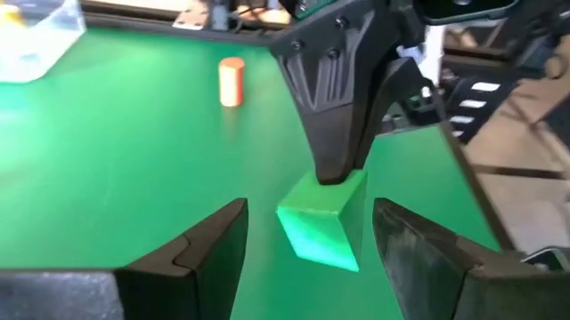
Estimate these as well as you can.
Quick one: depth of the orange cylinder at <232, 82>? Give it in mm. A rough figure will do. Digits only.
=> 384
What is the distance between the camera and the spot at <98, 68>? Give it in mm. A rough figure will do. Digits only.
=> 438
How far away does the spot at <451, 106> sit from the point where this was shot? Give it in mm. A rough figure will do. Digits only.
=> 623
The spot at <54, 201> nearer to the lens than the spot at <380, 164>?
=> yep
How far does the camera sit from the spot at <324, 146>? Give it in mm. A rough figure will do. Digits only.
=> 125
Judging from the image, how far is the orange cylinder at <232, 82> from the spot at <324, 146>? Give it in mm. A rough figure will do. Digits only.
=> 291
